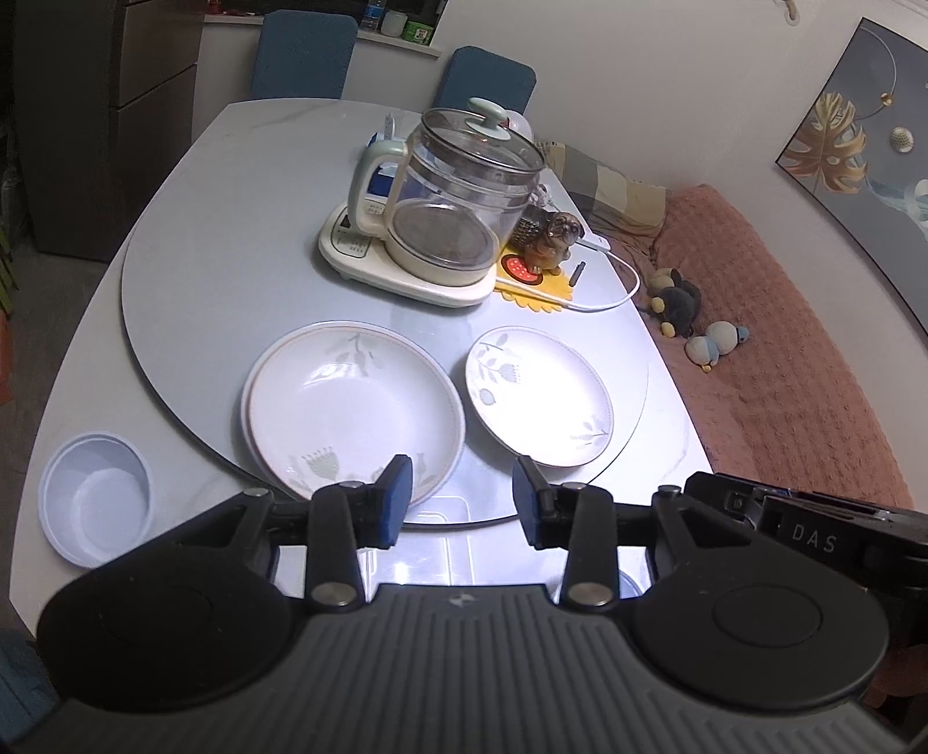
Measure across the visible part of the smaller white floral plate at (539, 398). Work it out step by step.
Real size ≈ 18.5 cm
Opposite edges: (479, 337), (598, 456)
Size in the image = sqrt((598 - 479)^2 + (456 - 337)^2) = 168 px
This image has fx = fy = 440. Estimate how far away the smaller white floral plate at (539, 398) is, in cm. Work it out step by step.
Depth = focal length * real size / size in the image = 440 * 18.5 / 168 = 48.5 cm
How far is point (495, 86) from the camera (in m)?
1.449
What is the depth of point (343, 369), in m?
0.403
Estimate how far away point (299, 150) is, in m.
0.699
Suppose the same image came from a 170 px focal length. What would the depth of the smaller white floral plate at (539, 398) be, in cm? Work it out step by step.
Depth = focal length * real size / size in the image = 170 * 18.5 / 168 = 18.7 cm
